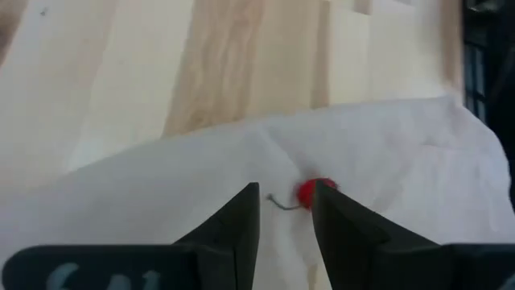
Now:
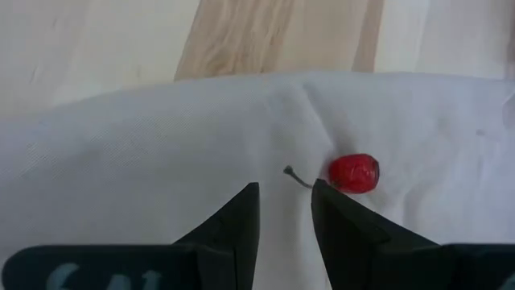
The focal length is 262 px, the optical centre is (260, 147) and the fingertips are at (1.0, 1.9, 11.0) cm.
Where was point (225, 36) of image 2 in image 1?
[200, 97]
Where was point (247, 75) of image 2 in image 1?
[221, 125]
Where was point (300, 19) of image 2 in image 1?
[261, 73]
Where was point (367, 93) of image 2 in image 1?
[322, 124]
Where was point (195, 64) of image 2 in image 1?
[178, 123]
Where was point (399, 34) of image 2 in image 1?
[346, 70]
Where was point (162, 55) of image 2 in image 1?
[151, 119]
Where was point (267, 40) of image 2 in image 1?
[236, 94]
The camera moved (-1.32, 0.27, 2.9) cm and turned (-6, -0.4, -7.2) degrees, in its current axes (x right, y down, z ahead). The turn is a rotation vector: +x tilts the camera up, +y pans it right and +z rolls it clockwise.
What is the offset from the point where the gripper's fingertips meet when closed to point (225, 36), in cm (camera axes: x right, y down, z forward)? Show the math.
In image 1: (200, 97)
Lens distortion: small
With the camera's turn undone = (200, 97) rotated by (6, 0.4, 7.2) degrees = (209, 61)
Disparity in y = 61 − 36 = 25 px
Pixels from centre = 61 − 147 = -86 px
Depth = (focal length × move down − pixels from centre × move ahead) / disparity = (262 × 0.27 − (-86) × 2.9) / 25 = (70.74 − (-249.4)) / 25 = 320.14 / 25 = 12.8 cm
Right of the camera = (x − centre x) × depth / focal length = (225 − 260) × 12.8 / 262 = -1.7 cm
Down from the camera = (y − centre y) × depth / focal length = (36 − 147) × 12.8 / 262 = -5.4 cm
Offset = (right, down, depth) − fingertips = (-1.7, -5.4, 12.8) − (1.0, 1.9, 11.0) = (-2.7, -7.3, 1.8) cm
If I closed now, would that point be between the fingertips? no
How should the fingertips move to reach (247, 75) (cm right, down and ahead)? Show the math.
In image 1: (221, 125)
Lens distortion: small
With the camera's turn undone = (221, 125) rotated by (6, 0.4, 7.2) degrees = (227, 92)
Disparity in x = 227 − 247 = -20 px
Pixels from centre = 227 − 260 = -33 px
Depth = (focal length × move right − pixels from centre × move ahead) / disparity = (262 × (-1.32) − (-33) × 2.9) / (-20) = (-345.84 − (-95.7)) / (-20) = -250.14 / (-20) = 12.5 cm
Right of the camera = (x − centre x) × depth / focal length = (247 − 260) × 12.5 / 262 = -0.6 cm
Down from the camera = (y − centre y) × depth / focal length = (75 − 147) × 12.5 / 262 = -3.4 cm
Offset = (right, down, depth) − fingertips = (-0.6, -3.4, 12.5) − (1.0, 1.9, 11.0) = (-1.6, -5.3, 1.5) cm
If I closed now, would that point be between the fingertips? no
